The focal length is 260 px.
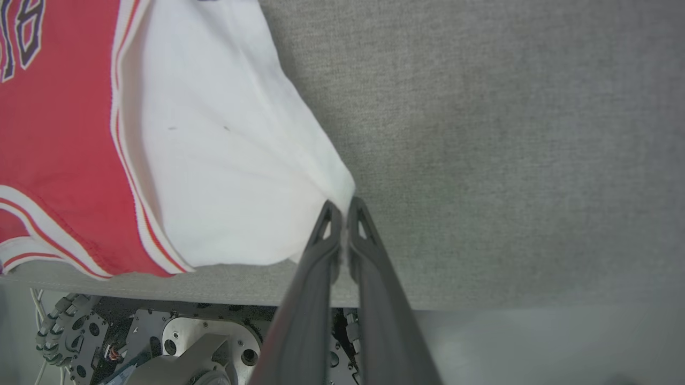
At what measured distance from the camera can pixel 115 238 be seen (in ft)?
0.52

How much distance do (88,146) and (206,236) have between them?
91 millimetres

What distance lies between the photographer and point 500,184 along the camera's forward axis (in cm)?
12.8

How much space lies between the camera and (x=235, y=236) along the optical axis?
0.491 feet

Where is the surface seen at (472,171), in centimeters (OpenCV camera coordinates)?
(6.4, -0.9, 12.8)

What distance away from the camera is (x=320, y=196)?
5.14 inches

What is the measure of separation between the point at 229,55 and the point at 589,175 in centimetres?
18.2

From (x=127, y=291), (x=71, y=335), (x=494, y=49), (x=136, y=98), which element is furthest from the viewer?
(x=71, y=335)

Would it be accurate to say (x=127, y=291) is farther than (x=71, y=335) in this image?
No

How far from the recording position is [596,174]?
0.12 metres

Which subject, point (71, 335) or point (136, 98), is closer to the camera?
point (136, 98)

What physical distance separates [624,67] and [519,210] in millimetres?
79

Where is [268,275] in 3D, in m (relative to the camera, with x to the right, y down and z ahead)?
(-0.045, 0.054, 0.162)

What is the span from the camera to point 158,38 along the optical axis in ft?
0.42

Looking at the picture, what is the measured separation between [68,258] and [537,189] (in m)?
0.29

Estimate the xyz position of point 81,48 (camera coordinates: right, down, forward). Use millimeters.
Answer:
(-145, -78, 136)

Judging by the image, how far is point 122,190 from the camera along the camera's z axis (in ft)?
0.51

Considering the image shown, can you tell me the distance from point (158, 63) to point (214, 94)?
3.6 centimetres

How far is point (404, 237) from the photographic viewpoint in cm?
14.1

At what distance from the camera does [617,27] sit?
4.24 inches

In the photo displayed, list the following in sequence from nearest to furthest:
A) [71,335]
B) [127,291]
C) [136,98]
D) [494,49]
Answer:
[494,49] → [136,98] → [127,291] → [71,335]

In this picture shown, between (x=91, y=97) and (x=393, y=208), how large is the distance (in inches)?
7.17
